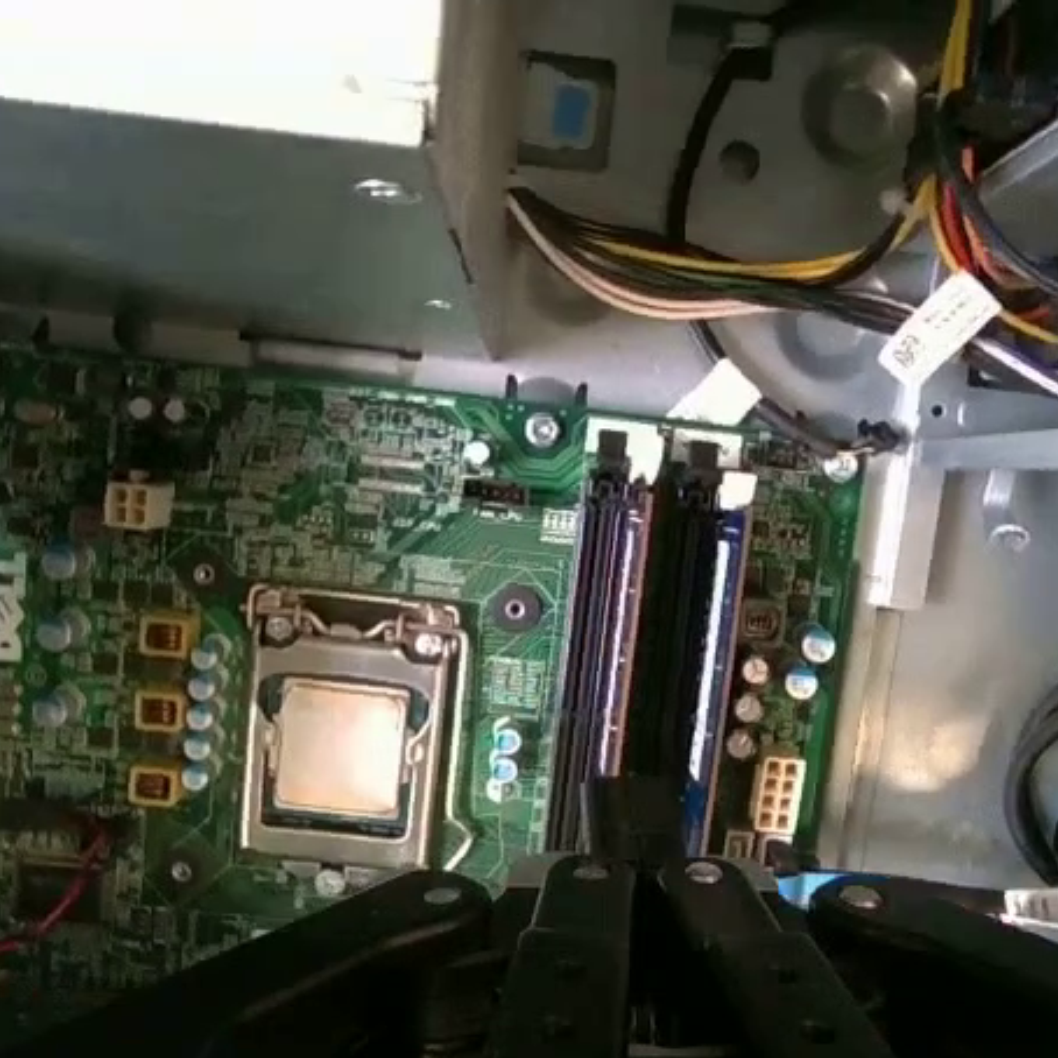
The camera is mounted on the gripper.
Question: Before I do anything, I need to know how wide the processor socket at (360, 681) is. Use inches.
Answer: 2.0 inches

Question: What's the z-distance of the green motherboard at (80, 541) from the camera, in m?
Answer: 0.218 meters

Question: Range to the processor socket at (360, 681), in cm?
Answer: 22.0 centimeters

